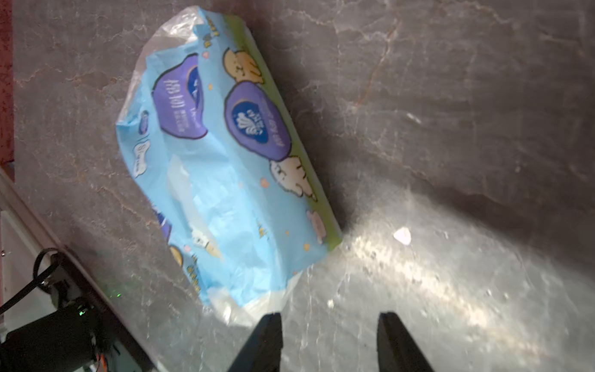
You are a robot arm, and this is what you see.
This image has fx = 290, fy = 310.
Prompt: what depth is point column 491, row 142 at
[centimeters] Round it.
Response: It's roughly 12 cm from the lens.

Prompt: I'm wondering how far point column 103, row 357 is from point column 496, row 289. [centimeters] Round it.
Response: ~39 cm

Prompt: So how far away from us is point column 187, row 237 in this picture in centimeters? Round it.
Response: Estimated at 17 cm.

